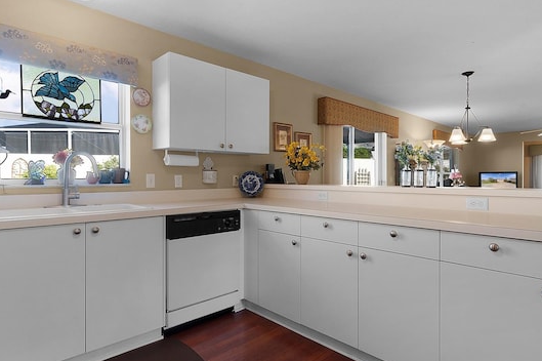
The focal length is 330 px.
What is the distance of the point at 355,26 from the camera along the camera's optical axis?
2.74 meters

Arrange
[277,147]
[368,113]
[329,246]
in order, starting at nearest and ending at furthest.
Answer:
[329,246]
[277,147]
[368,113]

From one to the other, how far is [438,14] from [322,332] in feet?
8.10

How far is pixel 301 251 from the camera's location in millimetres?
2227

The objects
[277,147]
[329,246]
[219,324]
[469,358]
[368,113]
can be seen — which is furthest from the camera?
[368,113]

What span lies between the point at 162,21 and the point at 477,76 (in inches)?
145

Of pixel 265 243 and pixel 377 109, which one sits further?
pixel 377 109

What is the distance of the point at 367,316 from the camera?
73.2 inches

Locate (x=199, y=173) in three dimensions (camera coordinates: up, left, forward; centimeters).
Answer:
(6, 66, 314)

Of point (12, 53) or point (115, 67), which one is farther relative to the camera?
point (115, 67)

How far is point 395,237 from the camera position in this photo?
5.65 ft

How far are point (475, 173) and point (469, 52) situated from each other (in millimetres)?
7643

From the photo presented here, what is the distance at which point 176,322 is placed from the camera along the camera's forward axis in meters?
2.30

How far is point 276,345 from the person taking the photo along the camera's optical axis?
7.15ft

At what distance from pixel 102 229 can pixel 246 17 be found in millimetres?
1846

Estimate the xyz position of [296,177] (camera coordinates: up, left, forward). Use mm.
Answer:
(23, -254, 3235)

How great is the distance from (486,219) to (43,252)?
224 cm

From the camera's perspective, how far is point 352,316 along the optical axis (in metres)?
1.93

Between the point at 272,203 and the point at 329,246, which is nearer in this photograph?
the point at 329,246

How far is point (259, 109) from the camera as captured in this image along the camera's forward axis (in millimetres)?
3181

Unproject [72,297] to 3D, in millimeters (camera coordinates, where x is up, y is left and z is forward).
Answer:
(-643, 1084, 1869)

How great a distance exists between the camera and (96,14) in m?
2.54

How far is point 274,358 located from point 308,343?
0.29 meters
